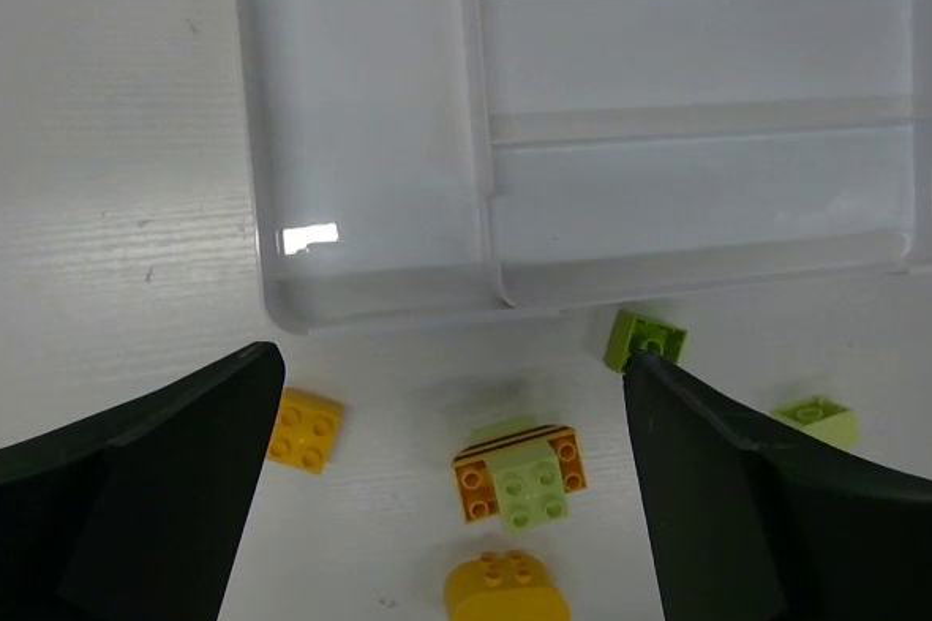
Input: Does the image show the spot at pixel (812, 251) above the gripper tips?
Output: Yes.
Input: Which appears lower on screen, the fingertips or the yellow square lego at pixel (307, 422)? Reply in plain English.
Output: The yellow square lego at pixel (307, 422) is lower in the 2D image.
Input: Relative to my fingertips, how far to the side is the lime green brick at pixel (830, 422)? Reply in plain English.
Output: In the left-right direction, the lime green brick at pixel (830, 422) is displaced from the claw by 20.2 cm to the right.
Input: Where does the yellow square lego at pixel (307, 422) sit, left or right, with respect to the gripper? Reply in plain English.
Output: To grasp the yellow square lego at pixel (307, 422), the jaws have to slide left.
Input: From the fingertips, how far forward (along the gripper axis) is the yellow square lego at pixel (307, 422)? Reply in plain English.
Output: Along the tool axis, the yellow square lego at pixel (307, 422) sits beyond the tool tip by 5.9 cm.
